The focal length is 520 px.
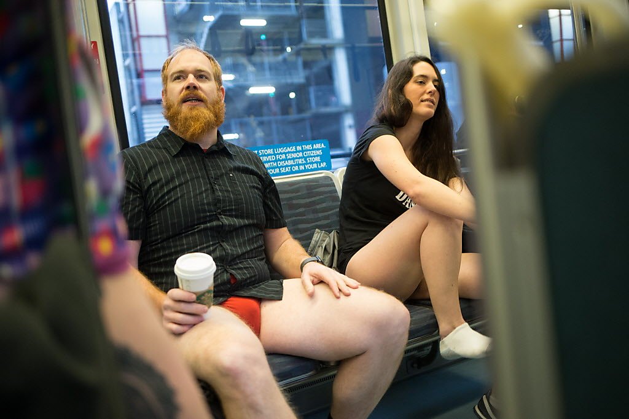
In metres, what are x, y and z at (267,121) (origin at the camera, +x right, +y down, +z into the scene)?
(-0.34, -0.63, 3.75)

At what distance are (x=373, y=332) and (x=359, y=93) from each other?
3068 mm

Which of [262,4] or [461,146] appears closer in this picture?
[461,146]

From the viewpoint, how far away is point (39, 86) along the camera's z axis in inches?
18.6

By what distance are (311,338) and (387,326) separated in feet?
0.81

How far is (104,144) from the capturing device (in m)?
0.58

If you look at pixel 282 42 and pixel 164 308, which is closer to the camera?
pixel 164 308

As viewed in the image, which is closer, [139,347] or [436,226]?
[139,347]

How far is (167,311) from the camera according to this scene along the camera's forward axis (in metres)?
1.42

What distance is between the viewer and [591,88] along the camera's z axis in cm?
39

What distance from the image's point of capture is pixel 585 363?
1.39 ft

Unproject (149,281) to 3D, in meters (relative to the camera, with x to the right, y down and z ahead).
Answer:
(-0.54, 0.24, 1.71)

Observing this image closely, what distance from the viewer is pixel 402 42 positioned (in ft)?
13.2

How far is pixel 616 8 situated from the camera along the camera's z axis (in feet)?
1.50

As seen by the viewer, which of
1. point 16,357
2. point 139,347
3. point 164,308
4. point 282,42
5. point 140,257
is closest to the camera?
point 16,357

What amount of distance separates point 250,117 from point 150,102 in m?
0.78

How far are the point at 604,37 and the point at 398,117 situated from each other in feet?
6.26

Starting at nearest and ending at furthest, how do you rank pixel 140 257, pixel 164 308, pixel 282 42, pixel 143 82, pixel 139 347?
pixel 139 347, pixel 164 308, pixel 140 257, pixel 143 82, pixel 282 42

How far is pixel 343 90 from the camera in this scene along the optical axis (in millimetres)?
4410

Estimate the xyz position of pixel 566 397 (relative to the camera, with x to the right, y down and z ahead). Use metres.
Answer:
(0.20, 0.15, 0.42)

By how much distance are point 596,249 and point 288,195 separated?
2233 millimetres

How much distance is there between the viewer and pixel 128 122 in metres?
3.19

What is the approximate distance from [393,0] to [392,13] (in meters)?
0.09
